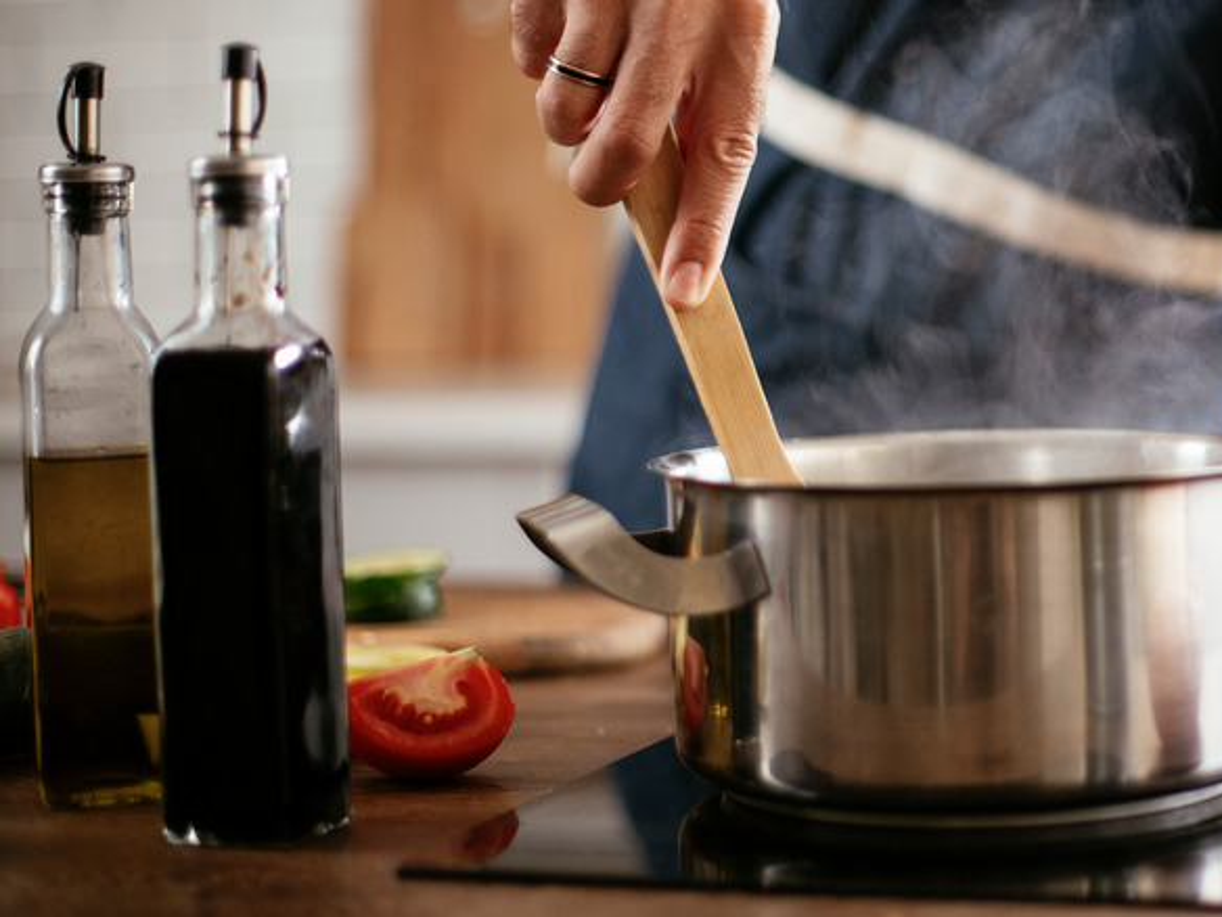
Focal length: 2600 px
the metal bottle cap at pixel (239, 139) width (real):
3.1 centimetres
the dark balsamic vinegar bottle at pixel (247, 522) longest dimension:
26.0 centimetres
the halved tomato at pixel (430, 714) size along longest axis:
6.2 centimetres
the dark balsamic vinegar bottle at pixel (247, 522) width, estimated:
5.7 centimetres
